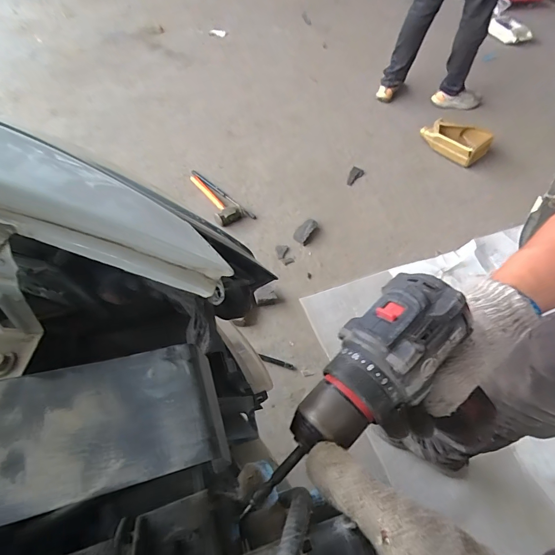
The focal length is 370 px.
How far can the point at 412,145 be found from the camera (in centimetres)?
188.8

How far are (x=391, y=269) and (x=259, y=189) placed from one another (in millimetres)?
651

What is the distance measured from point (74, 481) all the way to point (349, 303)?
50.28 inches

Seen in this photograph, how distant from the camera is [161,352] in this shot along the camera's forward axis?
0.622 ft

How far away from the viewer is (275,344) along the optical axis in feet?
3.76

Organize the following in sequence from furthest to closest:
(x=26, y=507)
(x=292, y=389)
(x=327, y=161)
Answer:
(x=327, y=161), (x=292, y=389), (x=26, y=507)

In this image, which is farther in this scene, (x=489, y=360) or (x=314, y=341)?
(x=314, y=341)

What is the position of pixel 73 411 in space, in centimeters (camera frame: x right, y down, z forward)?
(-9.2, 6.0, 16.5)

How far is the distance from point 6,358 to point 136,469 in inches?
4.86

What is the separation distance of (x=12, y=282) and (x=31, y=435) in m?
0.09

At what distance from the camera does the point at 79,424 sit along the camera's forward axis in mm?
163

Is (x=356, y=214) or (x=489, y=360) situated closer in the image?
(x=489, y=360)

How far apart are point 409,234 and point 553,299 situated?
126.8 cm

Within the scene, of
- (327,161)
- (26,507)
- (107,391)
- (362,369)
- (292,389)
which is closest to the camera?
(26,507)

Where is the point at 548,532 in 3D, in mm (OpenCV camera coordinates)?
(637, 600, 859)

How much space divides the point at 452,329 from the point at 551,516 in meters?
1.00

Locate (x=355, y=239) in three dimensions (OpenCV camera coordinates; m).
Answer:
(0.312, -0.154, 1.463)

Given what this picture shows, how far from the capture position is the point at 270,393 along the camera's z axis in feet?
3.59

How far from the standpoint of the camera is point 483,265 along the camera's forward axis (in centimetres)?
139.0

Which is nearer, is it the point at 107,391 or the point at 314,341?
the point at 107,391

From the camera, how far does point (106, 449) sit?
15.9 centimetres

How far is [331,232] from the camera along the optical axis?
1.46 m

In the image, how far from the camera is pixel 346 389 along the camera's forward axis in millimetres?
226
